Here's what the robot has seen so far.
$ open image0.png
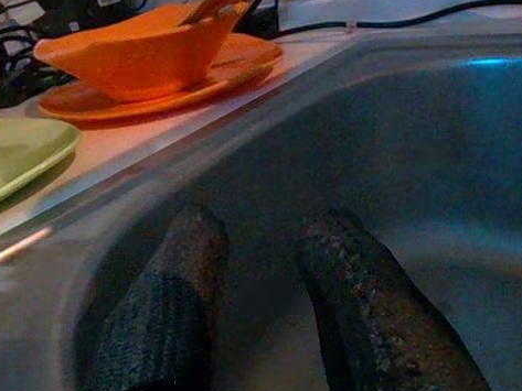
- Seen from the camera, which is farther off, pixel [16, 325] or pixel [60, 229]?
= pixel [60, 229]
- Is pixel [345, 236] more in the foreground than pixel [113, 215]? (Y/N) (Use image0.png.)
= Y
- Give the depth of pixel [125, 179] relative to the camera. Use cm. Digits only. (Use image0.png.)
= 24.6
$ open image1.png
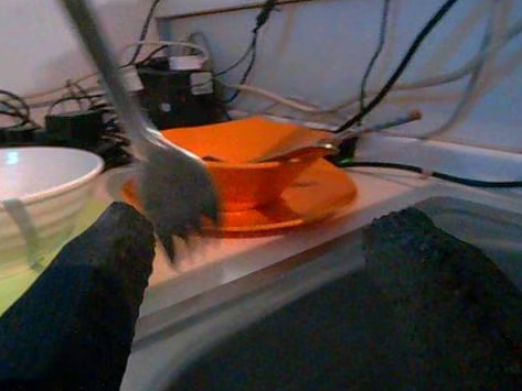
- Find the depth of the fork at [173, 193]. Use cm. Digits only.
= 12.9
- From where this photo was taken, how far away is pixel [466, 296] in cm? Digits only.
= 7.3
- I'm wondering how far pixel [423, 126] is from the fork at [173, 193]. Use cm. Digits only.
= 40.7
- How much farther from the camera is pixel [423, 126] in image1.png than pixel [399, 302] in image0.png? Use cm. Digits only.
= 41.1
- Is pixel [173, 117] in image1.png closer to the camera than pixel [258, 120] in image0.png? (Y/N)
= N
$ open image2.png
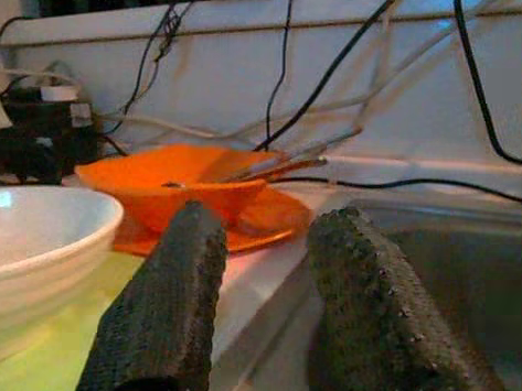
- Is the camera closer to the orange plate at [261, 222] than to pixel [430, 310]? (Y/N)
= N
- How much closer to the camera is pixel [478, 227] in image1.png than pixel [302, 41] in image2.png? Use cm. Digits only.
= 16.8
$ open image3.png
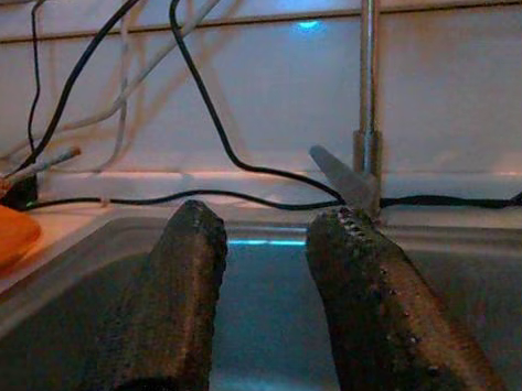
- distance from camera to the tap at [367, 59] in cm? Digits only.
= 39.0
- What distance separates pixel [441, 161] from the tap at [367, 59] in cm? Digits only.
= 13.7
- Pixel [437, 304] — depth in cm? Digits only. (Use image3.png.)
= 6.8
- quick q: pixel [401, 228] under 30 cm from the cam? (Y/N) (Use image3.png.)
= N
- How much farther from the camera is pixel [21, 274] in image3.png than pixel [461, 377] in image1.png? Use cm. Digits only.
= 27.8
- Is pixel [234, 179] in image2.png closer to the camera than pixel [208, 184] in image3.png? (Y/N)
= Y
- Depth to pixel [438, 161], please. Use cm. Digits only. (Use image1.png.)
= 46.7
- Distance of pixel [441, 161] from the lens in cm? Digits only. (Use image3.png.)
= 45.1
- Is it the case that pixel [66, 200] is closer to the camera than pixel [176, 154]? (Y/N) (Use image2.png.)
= Y
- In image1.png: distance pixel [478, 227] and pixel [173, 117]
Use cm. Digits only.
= 47.0
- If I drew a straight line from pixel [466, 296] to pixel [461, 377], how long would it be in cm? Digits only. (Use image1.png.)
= 1.3
